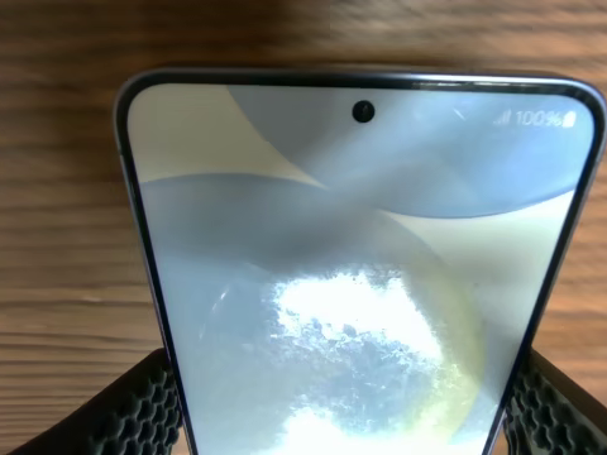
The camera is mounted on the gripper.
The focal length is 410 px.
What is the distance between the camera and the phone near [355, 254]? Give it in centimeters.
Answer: 7.1 cm
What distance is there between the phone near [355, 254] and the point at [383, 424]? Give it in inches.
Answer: 1.7 in
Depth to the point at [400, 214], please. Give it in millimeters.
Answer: 67 mm
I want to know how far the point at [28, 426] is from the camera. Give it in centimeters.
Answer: 14.3 cm
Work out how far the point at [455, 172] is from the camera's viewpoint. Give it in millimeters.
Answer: 63 mm
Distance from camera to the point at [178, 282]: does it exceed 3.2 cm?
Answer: yep
